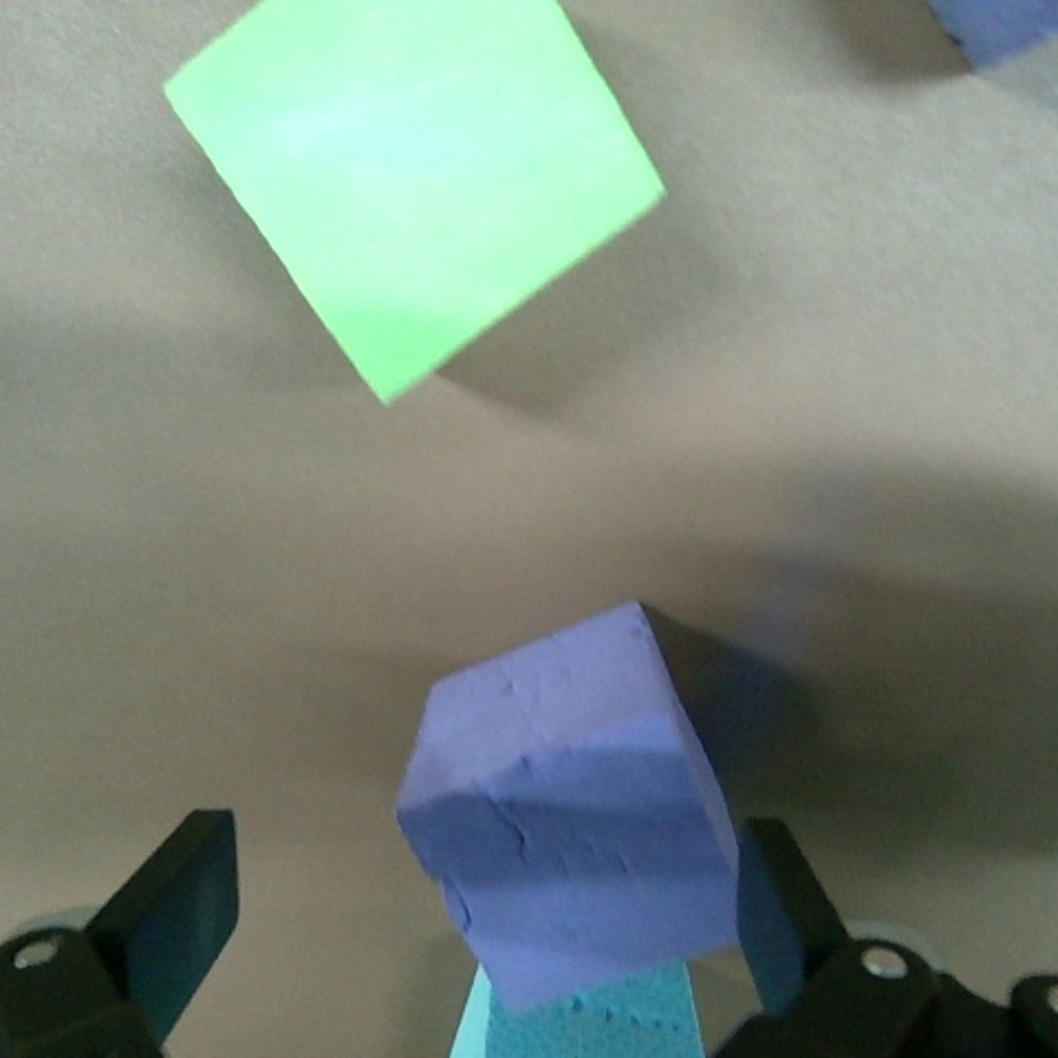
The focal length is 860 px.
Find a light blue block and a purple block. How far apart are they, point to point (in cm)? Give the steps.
Light blue block: pixel (640, 1015), depth ≈ 21.2 cm
Purple block: pixel (563, 805), depth ≈ 17.0 cm
Difference across the image ≈ 6.9 cm
Depth difference = 21.2 - 17.0 = 4.2 cm
Total distance = sqrt(difference across the image^2 + depth difference^2) = sqrt(6.9^2 + 4.2^2) = 8.1 cm
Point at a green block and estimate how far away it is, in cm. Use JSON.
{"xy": [430, 155], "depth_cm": 13.4}
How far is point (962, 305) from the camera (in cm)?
19.7
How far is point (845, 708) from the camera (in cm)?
22.8
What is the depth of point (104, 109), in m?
0.187
